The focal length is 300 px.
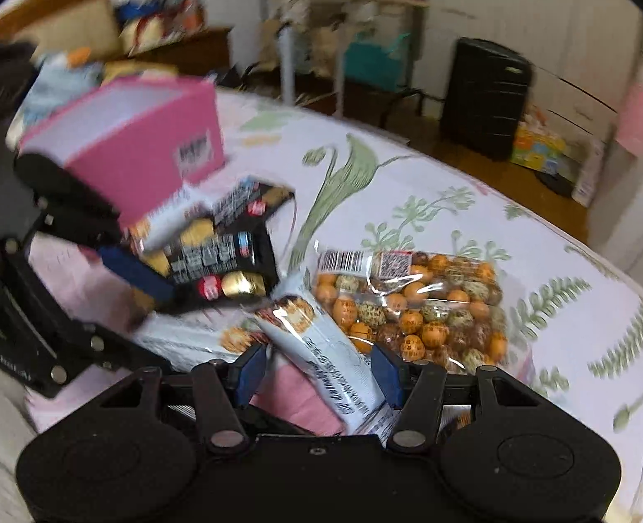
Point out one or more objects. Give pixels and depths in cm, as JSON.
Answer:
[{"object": "floral bedspread", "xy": [404, 167], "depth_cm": 35.8}]

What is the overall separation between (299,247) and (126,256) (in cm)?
13.7

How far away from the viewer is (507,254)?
0.255 meters

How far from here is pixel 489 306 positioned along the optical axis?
0.183 meters

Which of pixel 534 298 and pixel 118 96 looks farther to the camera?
pixel 118 96

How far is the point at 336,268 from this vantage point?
0.220 m

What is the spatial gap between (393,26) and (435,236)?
1.658 metres

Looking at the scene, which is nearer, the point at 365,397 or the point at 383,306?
the point at 365,397

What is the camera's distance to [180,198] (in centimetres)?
27.7

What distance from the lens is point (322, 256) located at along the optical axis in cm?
24.1

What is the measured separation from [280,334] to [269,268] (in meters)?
0.064

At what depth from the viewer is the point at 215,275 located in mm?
213

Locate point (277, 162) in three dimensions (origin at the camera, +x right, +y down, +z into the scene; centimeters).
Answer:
(-5.1, -11.7, 35.0)

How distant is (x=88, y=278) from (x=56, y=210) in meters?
0.153

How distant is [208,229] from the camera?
26.1 centimetres

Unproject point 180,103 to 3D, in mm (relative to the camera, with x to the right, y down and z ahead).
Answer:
(-139, -160, 257)

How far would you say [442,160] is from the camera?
1.211 m

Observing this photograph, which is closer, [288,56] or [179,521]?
[179,521]
